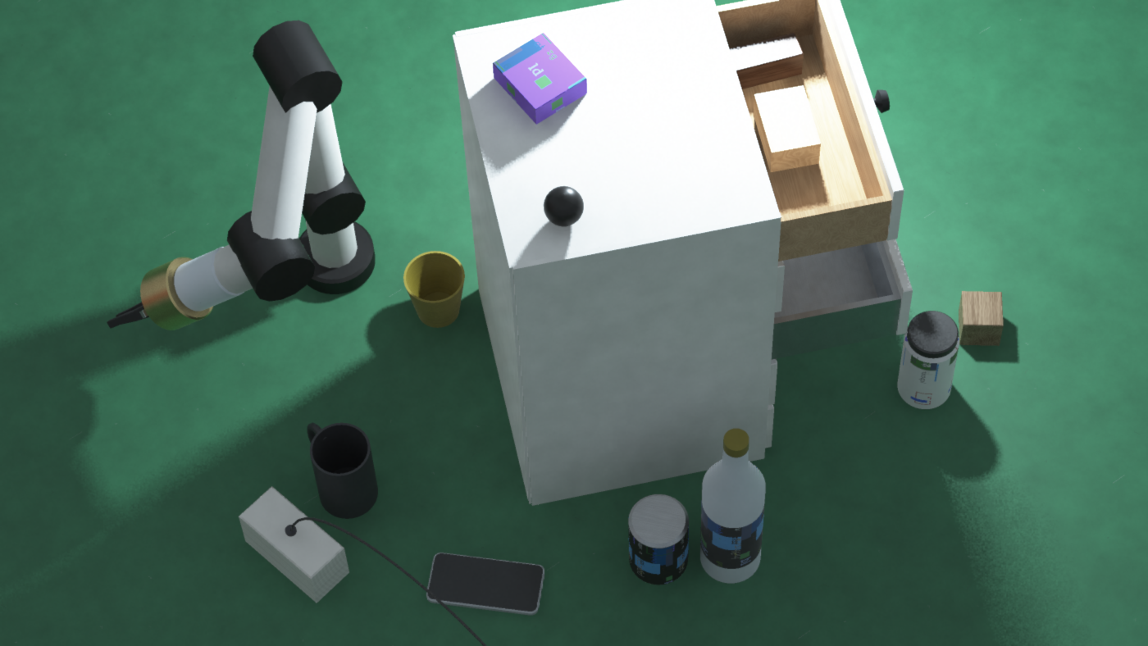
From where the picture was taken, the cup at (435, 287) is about 3.69 metres away.
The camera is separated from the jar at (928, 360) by 3.48 metres.
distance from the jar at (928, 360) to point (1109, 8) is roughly 0.73 metres
